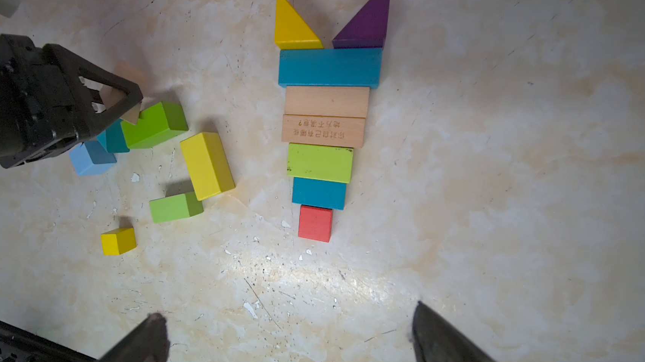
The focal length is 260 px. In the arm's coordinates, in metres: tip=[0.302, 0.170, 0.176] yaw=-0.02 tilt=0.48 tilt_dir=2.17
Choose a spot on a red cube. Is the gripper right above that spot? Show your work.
Red cube: at (315, 217)
Where the gripper would land: (340, 224)
Offset right in the picture ≈ -0.021 m
Offset up in the picture ≈ 0.008 m
Picture right, in the arm's axes = (cos(yaw), sin(yaw)) = (cos(-0.02), sin(-0.02)) = (1.000, -0.020)
Picture up, in the arm's axes = (-sin(yaw), cos(yaw)) = (0.020, 1.000)
Move = offset right * picture right + offset up * picture up = -0.021 * (1.000, -0.020) + 0.008 * (0.020, 1.000) = (-0.021, 0.008) m
Goal = tip + move = (0.302, 0.170) + (-0.021, 0.008) = (0.281, 0.178) m
Length of the move = sqrt((-0.021)^2 + 0.008^2) = 0.022 m
Lined up (within 0.02 m)? 0.022 >= 0.02, so no
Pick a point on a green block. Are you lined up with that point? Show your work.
Green block: at (315, 162)
Where the gripper would land: (340, 224)
Offset right in the picture ≈ -0.022 m
Offset up in the picture ≈ 0.056 m
Picture right, in the arm's axes = (cos(yaw), sin(yaw)) = (cos(-0.02), sin(-0.02)) = (1.000, -0.020)
Picture up, in the arm's axes = (-sin(yaw), cos(yaw)) = (0.020, 1.000)
Move = offset right * picture right + offset up * picture up = -0.022 * (1.000, -0.020) + 0.056 * (0.020, 1.000) = (-0.021, 0.056) m
Goal = tip + move = (0.302, 0.170) + (-0.021, 0.056) = (0.281, 0.226) m
Length of the move = sqrt((-0.021)^2 + 0.056^2) = 0.060 m
Lined up (within 0.02 m)? 0.060 >= 0.02, so no
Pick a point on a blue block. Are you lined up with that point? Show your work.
Blue block: at (330, 66)
Where the gripper would land: (340, 224)
Offset right in the picture ≈ -0.009 m
Offset up in the picture ≈ 0.134 m
Picture right, in the arm's axes = (cos(yaw), sin(yaw)) = (cos(-0.02), sin(-0.02)) = (1.000, -0.020)
Picture up, in the arm's axes = (-sin(yaw), cos(yaw)) = (0.020, 1.000)
Move = offset right * picture right + offset up * picture up = -0.009 * (1.000, -0.020) + 0.134 * (0.020, 1.000) = (-0.006, 0.134) m
Goal = tip + move = (0.302, 0.170) + (-0.006, 0.134) = (0.296, 0.304) m
Length of the move = sqrt((-0.006)^2 + 0.134^2) = 0.134 m
Lined up (within 0.02 m)? 0.134 >= 0.02, so no
